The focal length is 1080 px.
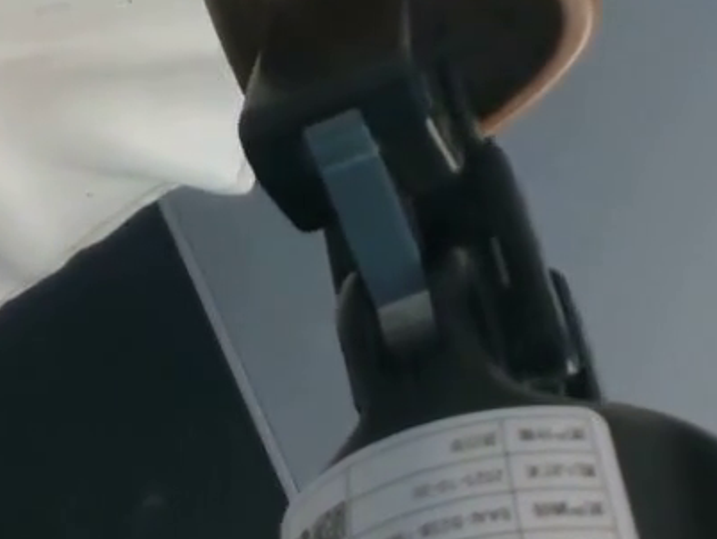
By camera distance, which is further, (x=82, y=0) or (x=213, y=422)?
(x=213, y=422)

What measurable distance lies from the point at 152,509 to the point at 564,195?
2.131ft

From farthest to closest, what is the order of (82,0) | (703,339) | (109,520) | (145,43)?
(109,520) → (703,339) → (145,43) → (82,0)

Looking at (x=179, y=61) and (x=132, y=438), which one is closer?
(x=179, y=61)

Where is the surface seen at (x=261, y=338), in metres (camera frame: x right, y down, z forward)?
(-0.132, 0.093, 1.466)

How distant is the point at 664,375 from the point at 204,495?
1.986 ft

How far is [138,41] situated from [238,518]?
3.458 ft

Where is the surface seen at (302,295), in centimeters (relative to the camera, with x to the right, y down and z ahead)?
(-7.4, 3.4, 142.8)

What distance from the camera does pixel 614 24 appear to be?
1.174 metres

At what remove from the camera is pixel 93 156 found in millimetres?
589

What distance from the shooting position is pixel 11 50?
1.391ft

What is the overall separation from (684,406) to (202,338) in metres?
0.635

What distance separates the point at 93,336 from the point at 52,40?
1021 millimetres

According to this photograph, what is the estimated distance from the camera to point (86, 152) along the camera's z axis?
1.904ft

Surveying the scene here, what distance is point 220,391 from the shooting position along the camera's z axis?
4.836ft

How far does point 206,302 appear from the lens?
4.931ft

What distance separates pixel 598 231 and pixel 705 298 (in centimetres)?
13.1

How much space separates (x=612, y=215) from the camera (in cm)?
120.2

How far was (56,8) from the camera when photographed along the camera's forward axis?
407 mm

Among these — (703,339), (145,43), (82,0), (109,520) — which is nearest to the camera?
(82,0)

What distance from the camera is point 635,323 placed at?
1.206 metres

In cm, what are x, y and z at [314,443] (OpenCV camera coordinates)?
(-5.8, 23.2, 144.6)

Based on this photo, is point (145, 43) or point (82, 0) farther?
point (145, 43)
